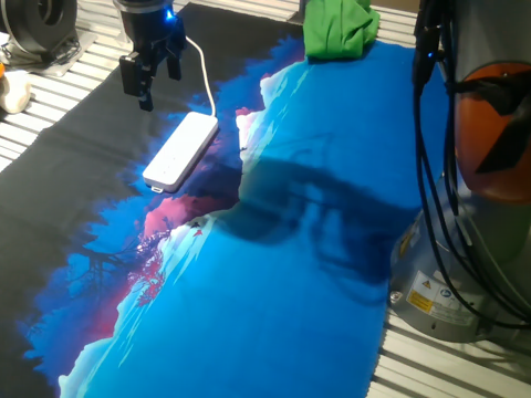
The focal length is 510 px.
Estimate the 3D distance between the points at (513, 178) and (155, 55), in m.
0.497
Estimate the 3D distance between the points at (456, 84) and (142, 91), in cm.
43.2
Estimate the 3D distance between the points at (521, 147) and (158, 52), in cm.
49.3
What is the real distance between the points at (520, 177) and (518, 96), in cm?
7.7
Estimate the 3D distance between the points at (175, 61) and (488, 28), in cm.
49.0
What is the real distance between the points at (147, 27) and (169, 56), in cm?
12.7
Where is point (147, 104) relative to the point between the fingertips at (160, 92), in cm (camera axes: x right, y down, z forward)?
-1.5, 2.7, -4.0
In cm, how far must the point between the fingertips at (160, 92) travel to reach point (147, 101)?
5.3
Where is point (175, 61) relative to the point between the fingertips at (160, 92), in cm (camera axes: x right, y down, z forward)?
2.4, -5.0, -0.3
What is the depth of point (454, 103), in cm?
51.9
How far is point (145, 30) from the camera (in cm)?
70.4
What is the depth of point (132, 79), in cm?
72.9
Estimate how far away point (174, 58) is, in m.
0.822
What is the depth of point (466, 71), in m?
0.491
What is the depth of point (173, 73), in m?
0.846
